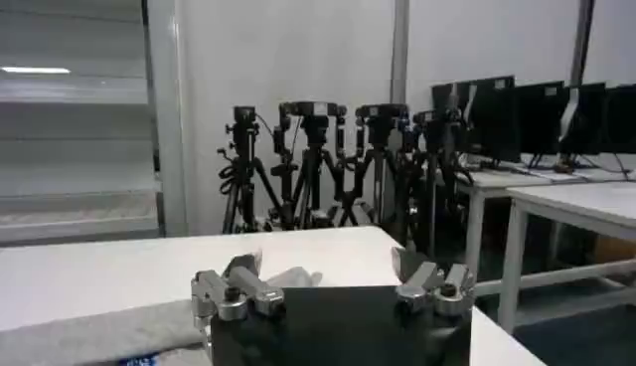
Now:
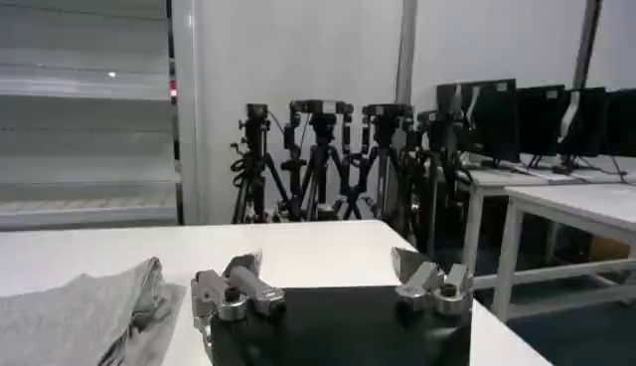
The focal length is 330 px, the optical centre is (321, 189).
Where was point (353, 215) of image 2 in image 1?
[349, 221]
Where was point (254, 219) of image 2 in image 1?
[244, 228]
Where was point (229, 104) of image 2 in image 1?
[215, 108]
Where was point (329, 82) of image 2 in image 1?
[321, 84]
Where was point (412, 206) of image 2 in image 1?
[411, 210]
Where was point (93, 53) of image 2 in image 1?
[71, 57]
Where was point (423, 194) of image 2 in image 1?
[422, 197]
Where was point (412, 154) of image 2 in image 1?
[409, 156]
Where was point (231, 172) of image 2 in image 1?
[218, 179]
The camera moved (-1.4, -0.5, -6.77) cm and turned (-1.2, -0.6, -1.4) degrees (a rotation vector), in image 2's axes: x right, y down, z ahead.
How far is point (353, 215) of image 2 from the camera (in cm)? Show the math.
In image 1: (349, 221)
Lens distortion: small
Corrected for the turn = (349, 221) rotated by (1.2, 0.6, 1.4) degrees = (352, 215)
Disparity in x = 352 - 353 = -1 px, too small to triangulate
Depth ≈ 149.3 cm
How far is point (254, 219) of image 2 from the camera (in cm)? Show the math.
In image 1: (244, 228)
Lens distortion: small
Corrected for the turn = (244, 228) rotated by (1.2, 0.6, 1.4) degrees = (247, 219)
Disparity in x = 247 - 254 = -7 px, too small to triangulate
Depth ≈ 115.4 cm
